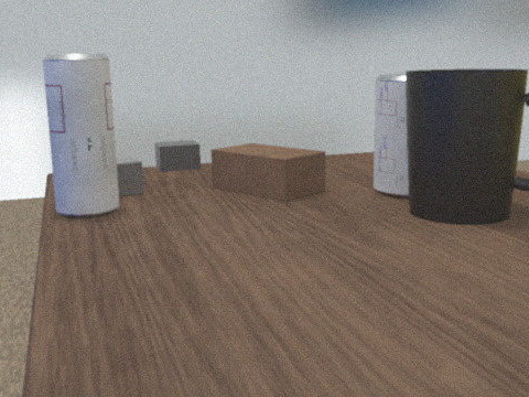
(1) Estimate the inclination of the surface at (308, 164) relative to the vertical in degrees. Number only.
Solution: 0
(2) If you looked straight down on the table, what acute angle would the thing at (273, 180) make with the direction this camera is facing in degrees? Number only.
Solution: 46
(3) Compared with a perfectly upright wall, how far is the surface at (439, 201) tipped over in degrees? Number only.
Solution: 4
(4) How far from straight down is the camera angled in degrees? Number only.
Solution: 78
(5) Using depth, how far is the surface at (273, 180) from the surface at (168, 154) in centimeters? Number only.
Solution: 20.1
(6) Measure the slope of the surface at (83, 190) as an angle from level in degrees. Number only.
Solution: 90
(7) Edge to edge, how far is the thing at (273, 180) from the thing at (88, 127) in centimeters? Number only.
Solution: 11.3
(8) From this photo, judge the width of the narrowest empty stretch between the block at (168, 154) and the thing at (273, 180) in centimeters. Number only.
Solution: 9.5
